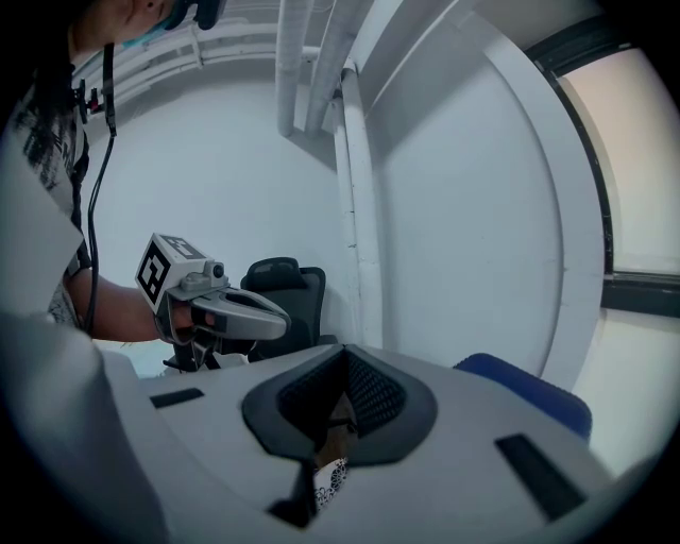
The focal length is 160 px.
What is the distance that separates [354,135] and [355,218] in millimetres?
367

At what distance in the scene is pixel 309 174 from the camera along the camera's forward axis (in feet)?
3.417

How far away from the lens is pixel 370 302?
0.627 meters

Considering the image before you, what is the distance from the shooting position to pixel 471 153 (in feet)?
1.084

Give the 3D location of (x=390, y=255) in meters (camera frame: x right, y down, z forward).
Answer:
(0.253, -0.072, 0.834)

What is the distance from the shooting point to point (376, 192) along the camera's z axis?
0.874 m

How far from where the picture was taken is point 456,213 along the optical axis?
435 millimetres

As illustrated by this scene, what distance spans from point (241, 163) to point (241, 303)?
1.188 meters

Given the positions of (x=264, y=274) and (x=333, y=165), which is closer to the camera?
(x=264, y=274)

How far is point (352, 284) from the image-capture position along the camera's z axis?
2.473 ft

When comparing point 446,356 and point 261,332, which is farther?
point 446,356

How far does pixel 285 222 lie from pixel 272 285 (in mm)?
427

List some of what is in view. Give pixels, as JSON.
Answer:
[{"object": "cushion", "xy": [329, 483]}]

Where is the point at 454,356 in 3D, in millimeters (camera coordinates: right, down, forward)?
(410, 324, 479)

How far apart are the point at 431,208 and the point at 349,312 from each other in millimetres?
897

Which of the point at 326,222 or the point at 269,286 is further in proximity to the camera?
the point at 326,222

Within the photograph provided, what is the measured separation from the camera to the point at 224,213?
0.876 meters

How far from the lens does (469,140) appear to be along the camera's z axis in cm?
32.1
